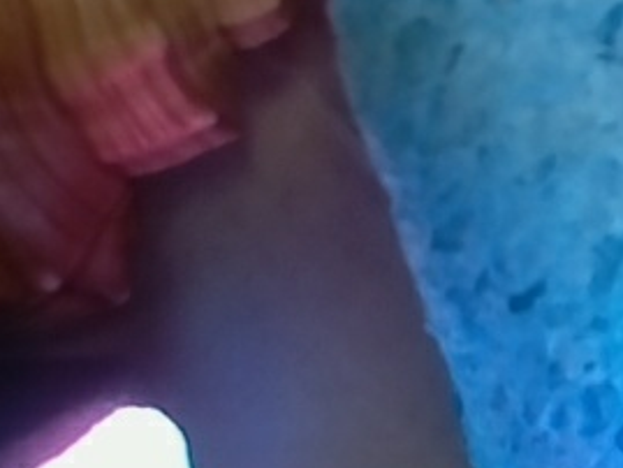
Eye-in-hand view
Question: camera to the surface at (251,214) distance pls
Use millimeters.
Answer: 79 millimeters

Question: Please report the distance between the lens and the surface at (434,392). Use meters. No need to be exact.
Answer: 0.08 meters

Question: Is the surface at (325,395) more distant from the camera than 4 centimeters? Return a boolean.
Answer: true

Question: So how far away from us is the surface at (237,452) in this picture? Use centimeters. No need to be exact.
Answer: 8 centimeters

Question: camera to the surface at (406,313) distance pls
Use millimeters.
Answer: 80 millimeters

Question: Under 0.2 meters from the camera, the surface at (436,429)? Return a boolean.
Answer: true

